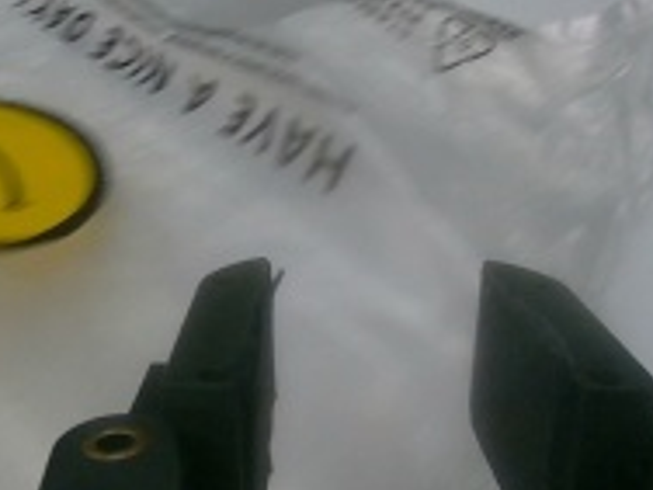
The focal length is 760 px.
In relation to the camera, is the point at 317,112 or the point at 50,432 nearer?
the point at 50,432

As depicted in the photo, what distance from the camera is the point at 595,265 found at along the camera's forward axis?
20.7 centimetres

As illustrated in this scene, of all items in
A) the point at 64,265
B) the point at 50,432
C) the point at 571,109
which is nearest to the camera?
the point at 50,432

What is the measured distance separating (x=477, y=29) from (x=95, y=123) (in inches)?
5.30

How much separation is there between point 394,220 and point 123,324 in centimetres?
8.0

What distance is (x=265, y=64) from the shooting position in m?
0.269

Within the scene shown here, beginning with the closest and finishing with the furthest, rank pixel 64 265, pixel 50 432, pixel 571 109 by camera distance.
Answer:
pixel 50 432
pixel 64 265
pixel 571 109

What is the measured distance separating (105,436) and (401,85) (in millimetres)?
200

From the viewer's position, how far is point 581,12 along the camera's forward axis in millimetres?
300

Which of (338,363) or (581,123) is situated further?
(581,123)

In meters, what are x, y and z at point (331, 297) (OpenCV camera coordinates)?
(0.001, 0.014, 0.202)

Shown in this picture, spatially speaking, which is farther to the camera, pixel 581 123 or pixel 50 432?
pixel 581 123

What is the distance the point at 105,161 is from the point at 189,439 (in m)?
0.187

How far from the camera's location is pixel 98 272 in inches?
8.32

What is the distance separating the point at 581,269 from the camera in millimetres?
205

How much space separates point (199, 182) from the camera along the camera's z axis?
23.6cm

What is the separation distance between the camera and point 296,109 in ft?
0.820

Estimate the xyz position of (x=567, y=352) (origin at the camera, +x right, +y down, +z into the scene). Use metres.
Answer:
(0.025, 0.011, 0.079)

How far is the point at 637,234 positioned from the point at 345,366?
94 millimetres

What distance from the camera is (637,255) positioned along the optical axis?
0.689ft

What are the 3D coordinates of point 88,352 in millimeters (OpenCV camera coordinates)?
(-62, 28, 193)

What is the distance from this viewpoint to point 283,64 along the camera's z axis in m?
0.268
